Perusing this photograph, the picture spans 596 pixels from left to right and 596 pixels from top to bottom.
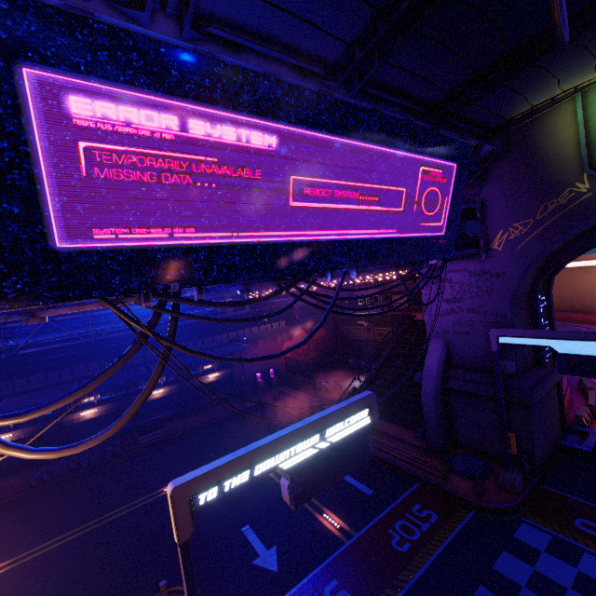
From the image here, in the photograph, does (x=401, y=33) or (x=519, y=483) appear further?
(x=519, y=483)

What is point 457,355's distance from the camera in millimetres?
16875

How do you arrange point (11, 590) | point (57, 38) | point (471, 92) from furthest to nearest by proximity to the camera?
point (11, 590) > point (471, 92) > point (57, 38)

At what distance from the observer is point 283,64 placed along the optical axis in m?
6.68

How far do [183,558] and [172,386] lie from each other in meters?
24.1

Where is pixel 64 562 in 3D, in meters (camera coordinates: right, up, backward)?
(-10.30, -11.66, -13.16)

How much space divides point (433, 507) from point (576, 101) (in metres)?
17.3

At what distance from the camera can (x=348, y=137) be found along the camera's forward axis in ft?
25.8

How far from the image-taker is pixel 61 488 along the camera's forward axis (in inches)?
746

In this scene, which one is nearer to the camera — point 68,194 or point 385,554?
point 68,194

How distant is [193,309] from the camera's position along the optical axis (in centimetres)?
2745

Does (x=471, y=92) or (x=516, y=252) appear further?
(x=516, y=252)

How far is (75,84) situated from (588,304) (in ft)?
180

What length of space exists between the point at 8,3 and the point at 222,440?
23.5 metres

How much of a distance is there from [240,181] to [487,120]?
34.6 ft

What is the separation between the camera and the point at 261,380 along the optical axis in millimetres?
31469

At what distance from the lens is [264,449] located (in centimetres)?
616

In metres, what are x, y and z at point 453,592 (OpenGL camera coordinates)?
(5.08, -9.60, -9.70)

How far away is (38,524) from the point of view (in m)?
15.8

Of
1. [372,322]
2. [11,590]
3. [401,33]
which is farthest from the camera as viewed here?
[372,322]

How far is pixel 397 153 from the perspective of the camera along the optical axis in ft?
29.8

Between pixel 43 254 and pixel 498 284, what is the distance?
56.3 feet

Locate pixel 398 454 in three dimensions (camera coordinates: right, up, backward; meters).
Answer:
(5.74, -9.00, -17.09)
